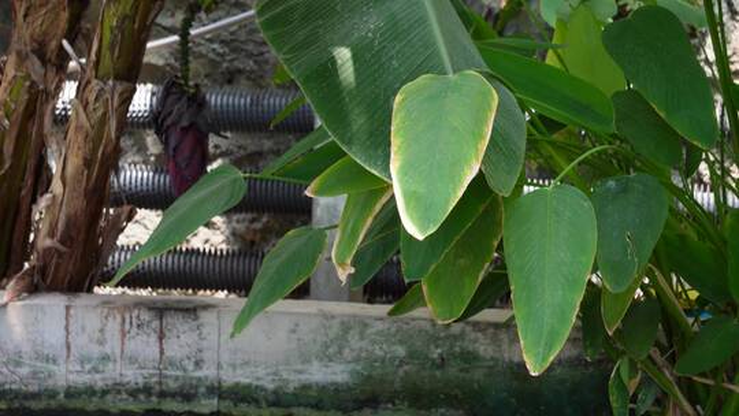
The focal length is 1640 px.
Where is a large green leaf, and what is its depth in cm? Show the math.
Position in the image: (548, 267)
Opposite edges: (537, 374), (556, 185)
Span in the image = sqrt((556 - 537)**2 + (374 - 185)**2) = 190 px
True span ~ 38.0 cm
Distance = focal length * true span / span in the image = 1640 * 38.0 / 190 = 328.0 cm
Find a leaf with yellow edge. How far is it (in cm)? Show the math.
Position in the image: (438, 145)
Opposite edges: (411, 234), (460, 73)
Span in the image = sqrt((460 - 411)**2 + (234 - 73)**2) = 168 px
True span ~ 32.0 cm
Distance = focal length * true span / span in the image = 1640 * 32.0 / 168 = 312.4 cm
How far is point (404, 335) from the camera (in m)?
4.893
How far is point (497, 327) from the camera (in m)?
4.865
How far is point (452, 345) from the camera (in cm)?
487.1
